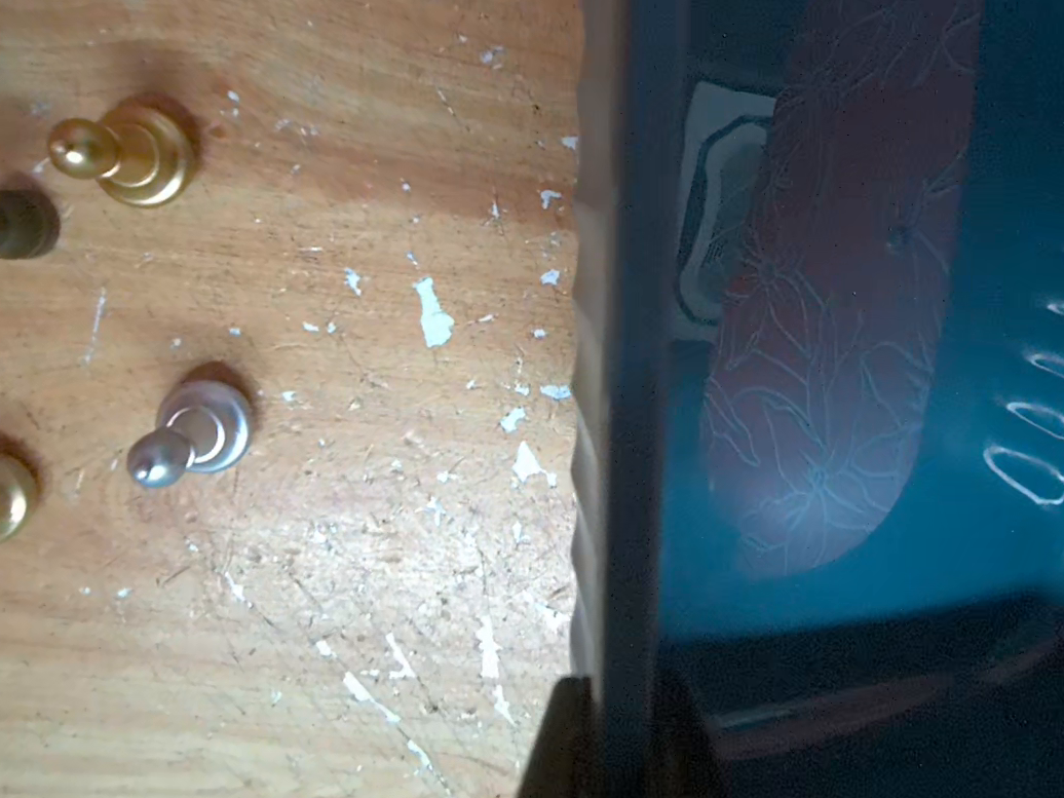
est. length of the silver pawn seen at (200, 438)	33 mm
the silver pawn seen at (200, 438) camera depth	193 mm
